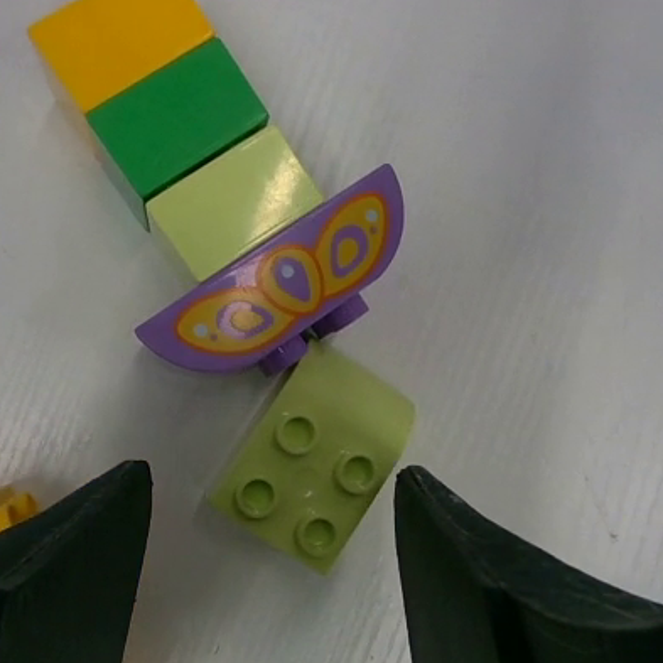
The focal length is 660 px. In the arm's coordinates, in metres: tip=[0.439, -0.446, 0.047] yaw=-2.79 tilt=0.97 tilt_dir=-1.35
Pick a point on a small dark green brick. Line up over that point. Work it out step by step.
Small dark green brick: at (194, 107)
Going straight down, the gripper lands at: (267, 478)
Error right in the image ~ -0.019 m
Error up in the image ~ 0.072 m
Image right, in the arm's axes = (cos(yaw), sin(yaw)) = (cos(-2.79), sin(-2.79)) = (-0.939, -0.344)
Image up, in the arm's axes = (-sin(yaw), cos(yaw)) = (0.344, -0.939)
Move = error right * image right + error up * image up = -0.019 * (-0.939, -0.344) + 0.072 * (0.344, -0.939) = (0.043, -0.061) m
New position = tip + move = (0.439, -0.446) + (0.043, -0.061) = (0.482, -0.507) m
Distance to move = sqrt(0.043**2 + (-0.061)**2) = 0.075 m
Lined up already (within 0.02 m)? 0.075 >= 0.02, so no
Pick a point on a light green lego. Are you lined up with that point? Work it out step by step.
Light green lego: at (316, 461)
Going straight down, the gripper lands at: (267, 478)
Error right in the image ~ 0.009 m
Error up in the image ~ 0.004 m
Image right, in the arm's axes = (cos(yaw), sin(yaw)) = (cos(-2.79), sin(-2.79)) = (-0.939, -0.344)
Image up, in the arm's axes = (-sin(yaw), cos(yaw)) = (0.344, -0.939)
Move = error right * image right + error up * image up = 0.009 * (-0.939, -0.344) + 0.004 * (0.344, -0.939) = (-0.007, -0.007) m
New position = tip + move = (0.439, -0.446) + (-0.007, -0.007) = (0.432, -0.453) m
Distance to move = sqrt((-0.007)**2 + (-0.007)**2) = 0.010 m
Lined up (within 0.02 m)? 0.010 < 0.02, so yes
